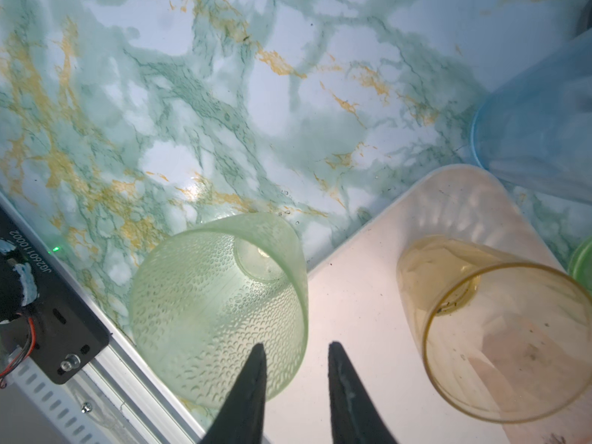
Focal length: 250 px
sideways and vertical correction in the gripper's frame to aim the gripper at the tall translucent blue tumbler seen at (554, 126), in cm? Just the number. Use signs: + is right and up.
[+10.4, +7.1]

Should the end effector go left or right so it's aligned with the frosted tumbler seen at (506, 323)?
right

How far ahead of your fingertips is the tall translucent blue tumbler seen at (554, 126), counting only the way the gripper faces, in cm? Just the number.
4.1

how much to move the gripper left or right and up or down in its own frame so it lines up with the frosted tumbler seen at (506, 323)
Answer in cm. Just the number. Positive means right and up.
[+12.7, -3.6]

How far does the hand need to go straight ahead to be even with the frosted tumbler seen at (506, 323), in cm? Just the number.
4.3

